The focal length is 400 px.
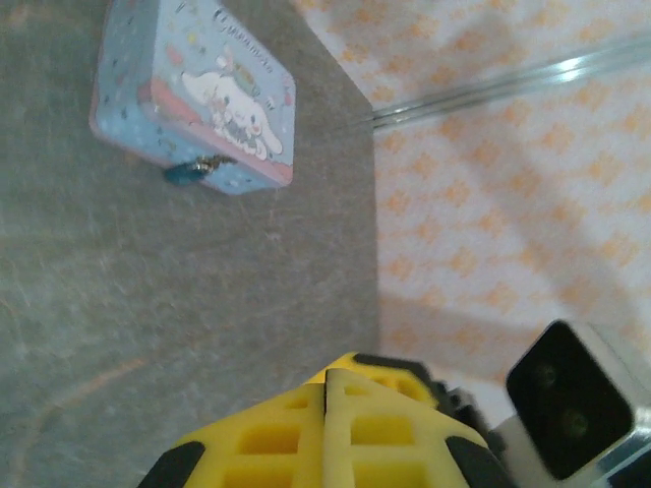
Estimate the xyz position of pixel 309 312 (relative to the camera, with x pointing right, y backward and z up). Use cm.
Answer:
(-1.5, -55.5, -9.4)

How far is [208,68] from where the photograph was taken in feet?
1.032

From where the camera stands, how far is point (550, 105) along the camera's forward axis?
0.745 metres

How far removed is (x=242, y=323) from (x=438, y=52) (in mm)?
597

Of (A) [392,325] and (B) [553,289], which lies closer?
(B) [553,289]

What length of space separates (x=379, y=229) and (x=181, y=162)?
58.1 cm

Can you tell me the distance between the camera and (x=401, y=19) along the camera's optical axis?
645 mm

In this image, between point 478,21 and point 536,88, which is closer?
point 478,21

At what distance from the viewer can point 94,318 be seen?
29.0 centimetres

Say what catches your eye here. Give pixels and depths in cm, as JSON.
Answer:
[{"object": "tin", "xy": [198, 85], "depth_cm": 30.5}, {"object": "padlock", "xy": [185, 173], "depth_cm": 35.1}]

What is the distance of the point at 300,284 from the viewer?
54.4 centimetres

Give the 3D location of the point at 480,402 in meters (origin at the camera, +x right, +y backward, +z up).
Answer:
(0.284, -0.705, -0.279)

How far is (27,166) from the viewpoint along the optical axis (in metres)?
0.262

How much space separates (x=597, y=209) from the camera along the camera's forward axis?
0.677 metres

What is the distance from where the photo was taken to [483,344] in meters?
0.723

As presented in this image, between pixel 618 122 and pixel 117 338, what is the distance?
821 millimetres

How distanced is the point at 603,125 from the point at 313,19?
1.750ft

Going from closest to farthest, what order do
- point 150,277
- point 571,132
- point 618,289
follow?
point 150,277 < point 618,289 < point 571,132
